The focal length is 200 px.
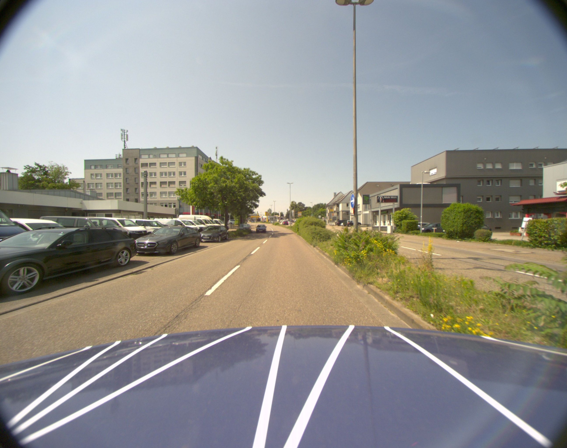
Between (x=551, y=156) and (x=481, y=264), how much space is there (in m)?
48.1

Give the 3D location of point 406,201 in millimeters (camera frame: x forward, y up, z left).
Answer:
(32332, 3968, -19870)

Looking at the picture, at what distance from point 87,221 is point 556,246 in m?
26.6

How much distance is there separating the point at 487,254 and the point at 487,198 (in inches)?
1520

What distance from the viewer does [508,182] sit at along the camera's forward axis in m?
34.3

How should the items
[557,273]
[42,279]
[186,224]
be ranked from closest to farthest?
[42,279] < [557,273] < [186,224]

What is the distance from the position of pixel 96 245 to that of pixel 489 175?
50.4m

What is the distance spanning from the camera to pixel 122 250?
7.45 meters

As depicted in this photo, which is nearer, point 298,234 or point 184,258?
point 184,258

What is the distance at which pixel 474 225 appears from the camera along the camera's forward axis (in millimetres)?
15317

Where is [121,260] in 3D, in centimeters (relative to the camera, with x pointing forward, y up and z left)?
(744, -129, 612)

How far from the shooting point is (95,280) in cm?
625

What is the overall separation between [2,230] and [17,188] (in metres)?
20.1

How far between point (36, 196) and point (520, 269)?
36697 mm

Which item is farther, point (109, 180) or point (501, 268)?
point (109, 180)

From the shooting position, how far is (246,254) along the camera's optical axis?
35.8 ft

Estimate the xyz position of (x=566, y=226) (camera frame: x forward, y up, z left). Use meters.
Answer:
(10.04, -0.02, -14.24)

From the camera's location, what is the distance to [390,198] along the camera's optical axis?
31.4 metres

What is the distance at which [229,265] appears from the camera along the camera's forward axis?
815cm

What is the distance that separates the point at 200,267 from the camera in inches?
319

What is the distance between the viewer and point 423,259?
429 cm

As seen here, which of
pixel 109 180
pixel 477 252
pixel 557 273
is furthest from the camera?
pixel 109 180
